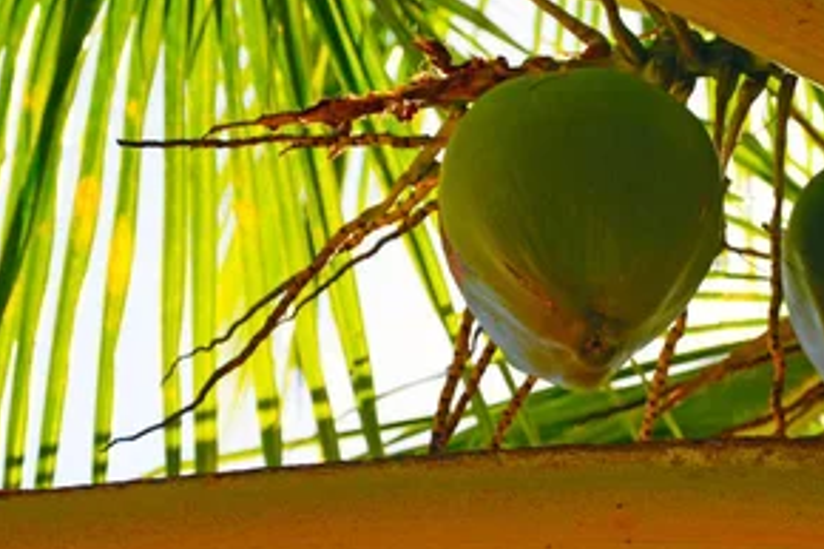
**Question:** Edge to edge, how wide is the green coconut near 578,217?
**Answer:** 19.8 centimeters

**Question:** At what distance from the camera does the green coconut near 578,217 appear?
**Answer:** 250.4 centimeters

